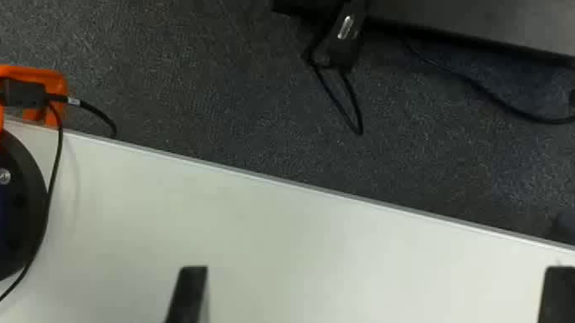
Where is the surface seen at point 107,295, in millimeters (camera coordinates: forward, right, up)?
(560, -169, -126)

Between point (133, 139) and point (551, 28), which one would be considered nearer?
point (551, 28)

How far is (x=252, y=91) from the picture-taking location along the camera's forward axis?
4.415 feet

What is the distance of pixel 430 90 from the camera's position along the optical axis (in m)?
1.299

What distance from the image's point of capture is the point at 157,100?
54.25 inches

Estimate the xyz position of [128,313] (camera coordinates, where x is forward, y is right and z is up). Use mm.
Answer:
(559, -149, -142)

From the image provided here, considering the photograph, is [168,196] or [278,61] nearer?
[168,196]

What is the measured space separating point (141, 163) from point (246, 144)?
2.664 feet

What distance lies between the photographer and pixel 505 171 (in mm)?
1290

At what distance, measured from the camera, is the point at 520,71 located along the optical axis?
4.185 ft

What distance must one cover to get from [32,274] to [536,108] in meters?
1.047

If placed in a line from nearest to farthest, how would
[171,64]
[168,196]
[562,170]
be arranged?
[168,196] → [562,170] → [171,64]

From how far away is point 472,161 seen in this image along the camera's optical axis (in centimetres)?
129.7

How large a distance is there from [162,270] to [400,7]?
1.010 ft

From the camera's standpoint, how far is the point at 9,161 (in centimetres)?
55.0

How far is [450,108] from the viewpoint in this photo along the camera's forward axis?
1.296 metres

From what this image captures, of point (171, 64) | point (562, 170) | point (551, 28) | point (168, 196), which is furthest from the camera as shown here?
point (171, 64)

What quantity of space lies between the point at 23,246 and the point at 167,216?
138mm

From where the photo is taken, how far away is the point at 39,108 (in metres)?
0.560

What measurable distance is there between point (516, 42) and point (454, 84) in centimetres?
79.9

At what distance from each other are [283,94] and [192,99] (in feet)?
0.670

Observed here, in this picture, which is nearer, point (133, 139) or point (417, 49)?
point (417, 49)

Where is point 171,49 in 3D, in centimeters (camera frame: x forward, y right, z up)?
(136.0, -25.5, 24.5)
